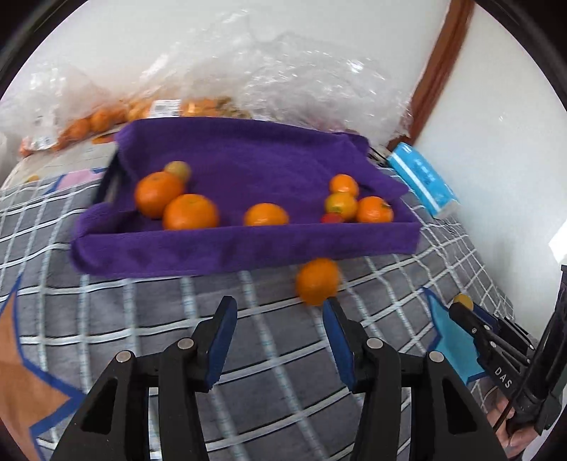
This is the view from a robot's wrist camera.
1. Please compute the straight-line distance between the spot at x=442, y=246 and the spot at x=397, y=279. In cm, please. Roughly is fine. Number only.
14
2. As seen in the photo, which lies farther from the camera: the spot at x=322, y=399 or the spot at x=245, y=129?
spot at x=245, y=129
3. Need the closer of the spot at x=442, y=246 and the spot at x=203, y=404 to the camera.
spot at x=203, y=404
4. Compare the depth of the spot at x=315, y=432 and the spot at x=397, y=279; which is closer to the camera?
spot at x=315, y=432
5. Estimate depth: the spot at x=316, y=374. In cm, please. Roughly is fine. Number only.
12
